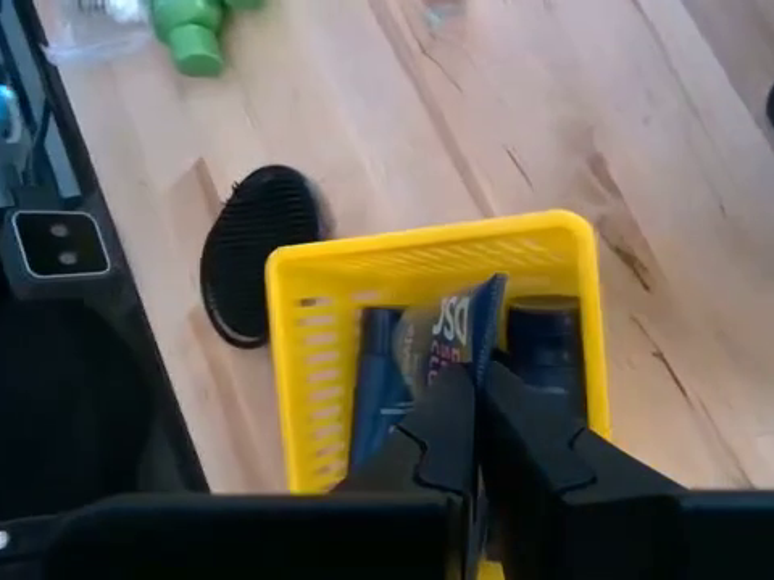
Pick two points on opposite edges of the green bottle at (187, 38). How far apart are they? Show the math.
Physical span ~ 2.8 cm
Opposite edges: (160, 38), (216, 38)
Span in pixels = 216 - 160 = 56 px
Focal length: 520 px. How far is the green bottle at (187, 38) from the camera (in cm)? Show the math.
Depth = focal length * physical span / span in pixels = 520 * 2.8 / 56 = 26.0 cm
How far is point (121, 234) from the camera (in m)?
0.323
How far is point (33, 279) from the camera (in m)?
0.279
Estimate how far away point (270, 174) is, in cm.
25.2
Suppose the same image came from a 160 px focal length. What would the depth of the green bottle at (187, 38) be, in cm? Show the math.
Depth = focal length * physical span / span in pixels = 160 * 2.8 / 56 = 8.0 cm
